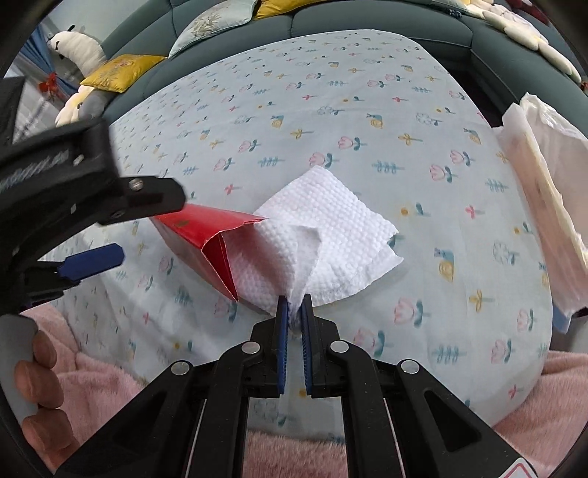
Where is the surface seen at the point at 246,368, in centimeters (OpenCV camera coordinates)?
(-1.6, 4.0, 6.7)

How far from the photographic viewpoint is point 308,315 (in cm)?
9.4

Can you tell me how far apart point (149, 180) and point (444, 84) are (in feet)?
1.031

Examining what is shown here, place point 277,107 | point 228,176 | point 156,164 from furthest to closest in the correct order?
point 156,164
point 277,107
point 228,176

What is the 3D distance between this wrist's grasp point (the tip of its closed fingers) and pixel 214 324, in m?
0.067

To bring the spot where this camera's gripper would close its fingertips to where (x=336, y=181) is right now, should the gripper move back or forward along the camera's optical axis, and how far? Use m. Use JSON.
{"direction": "forward", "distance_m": 0.027}

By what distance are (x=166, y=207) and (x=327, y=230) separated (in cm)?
9.1

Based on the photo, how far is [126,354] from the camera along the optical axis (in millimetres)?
165

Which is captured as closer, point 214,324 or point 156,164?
point 214,324

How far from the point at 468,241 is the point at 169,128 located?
0.398 m

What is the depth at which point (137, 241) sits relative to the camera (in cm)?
20.8

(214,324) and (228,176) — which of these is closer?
(214,324)

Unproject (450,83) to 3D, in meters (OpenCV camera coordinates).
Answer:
(0.192, -0.204, 0.177)

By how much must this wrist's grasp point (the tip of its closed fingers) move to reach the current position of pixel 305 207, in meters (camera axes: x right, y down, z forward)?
(0.006, -0.063, 0.022)

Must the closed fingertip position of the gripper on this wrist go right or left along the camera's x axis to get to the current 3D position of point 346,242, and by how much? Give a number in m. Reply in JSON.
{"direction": "right", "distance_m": 0.028}

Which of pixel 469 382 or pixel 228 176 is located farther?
pixel 228 176

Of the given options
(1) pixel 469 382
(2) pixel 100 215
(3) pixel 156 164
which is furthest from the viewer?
(3) pixel 156 164

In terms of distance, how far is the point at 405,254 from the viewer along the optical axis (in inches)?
5.35

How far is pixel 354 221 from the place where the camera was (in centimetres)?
13.6

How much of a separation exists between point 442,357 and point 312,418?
9.0 cm

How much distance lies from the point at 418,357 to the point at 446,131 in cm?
19.1

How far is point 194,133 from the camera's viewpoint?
0.250 m

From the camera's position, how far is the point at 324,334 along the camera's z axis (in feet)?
0.275

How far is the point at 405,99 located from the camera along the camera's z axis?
0.594ft

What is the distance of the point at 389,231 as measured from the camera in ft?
0.427

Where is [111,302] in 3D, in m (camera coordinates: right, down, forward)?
(-0.210, 0.063, 0.192)

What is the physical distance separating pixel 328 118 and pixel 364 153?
5.9cm
